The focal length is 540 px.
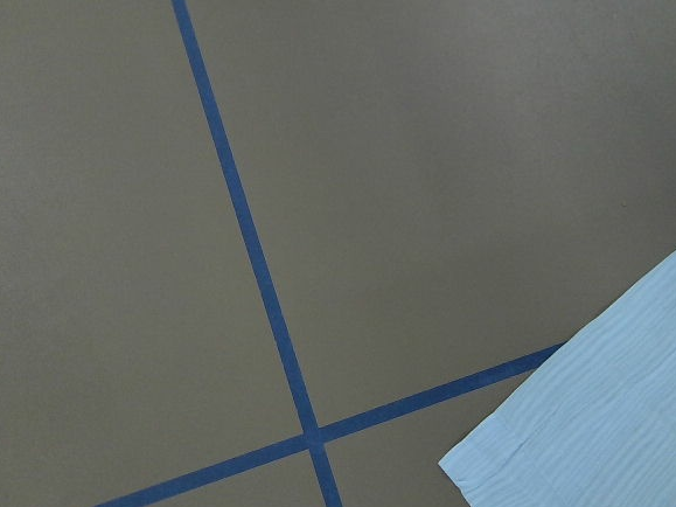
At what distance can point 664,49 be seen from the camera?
1.341 ft

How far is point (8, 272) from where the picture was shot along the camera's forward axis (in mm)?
372

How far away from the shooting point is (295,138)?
0.39m

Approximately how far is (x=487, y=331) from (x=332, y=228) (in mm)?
126

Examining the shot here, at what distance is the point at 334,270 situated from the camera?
370mm

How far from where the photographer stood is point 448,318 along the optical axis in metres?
0.36

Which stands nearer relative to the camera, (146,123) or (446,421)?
(446,421)

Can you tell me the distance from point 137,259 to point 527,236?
26.9 cm

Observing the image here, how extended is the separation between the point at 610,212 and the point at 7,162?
42.7 centimetres

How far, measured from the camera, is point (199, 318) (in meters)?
0.36

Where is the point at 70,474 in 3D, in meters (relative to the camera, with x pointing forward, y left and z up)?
(0.341, 0.168, -0.139)

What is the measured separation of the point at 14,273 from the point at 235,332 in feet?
0.51

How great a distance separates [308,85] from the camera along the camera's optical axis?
0.40 meters

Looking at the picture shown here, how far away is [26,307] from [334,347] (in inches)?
8.19

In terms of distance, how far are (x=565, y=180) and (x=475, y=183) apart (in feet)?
0.21

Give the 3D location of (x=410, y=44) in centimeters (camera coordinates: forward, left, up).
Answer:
(41.0, -5.4, 15.7)

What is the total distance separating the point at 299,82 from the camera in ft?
1.32

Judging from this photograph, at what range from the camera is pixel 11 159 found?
39.1 centimetres

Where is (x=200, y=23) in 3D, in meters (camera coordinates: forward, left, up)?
(0.415, 0.104, 0.173)

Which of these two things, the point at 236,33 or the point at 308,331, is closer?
the point at 308,331

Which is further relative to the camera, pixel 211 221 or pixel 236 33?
pixel 236 33
